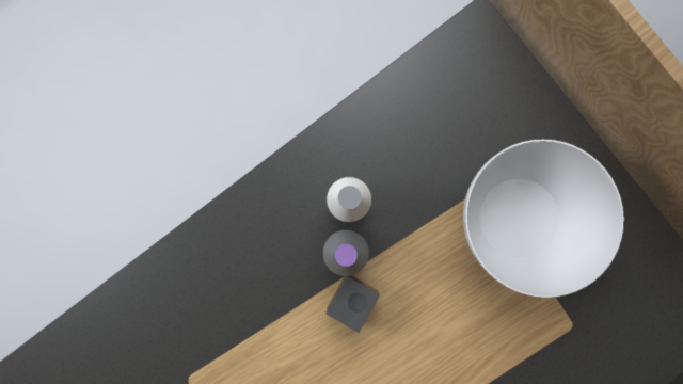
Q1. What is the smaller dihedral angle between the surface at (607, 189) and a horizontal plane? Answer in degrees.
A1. 83

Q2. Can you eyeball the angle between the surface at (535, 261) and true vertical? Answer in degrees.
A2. 39

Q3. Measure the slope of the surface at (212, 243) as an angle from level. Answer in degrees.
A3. 0

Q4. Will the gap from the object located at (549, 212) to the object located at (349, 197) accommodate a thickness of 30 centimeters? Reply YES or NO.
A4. NO

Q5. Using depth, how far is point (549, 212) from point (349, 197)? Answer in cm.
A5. 38

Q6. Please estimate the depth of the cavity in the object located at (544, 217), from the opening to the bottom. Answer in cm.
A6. 11

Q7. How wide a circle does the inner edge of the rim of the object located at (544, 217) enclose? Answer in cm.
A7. 22

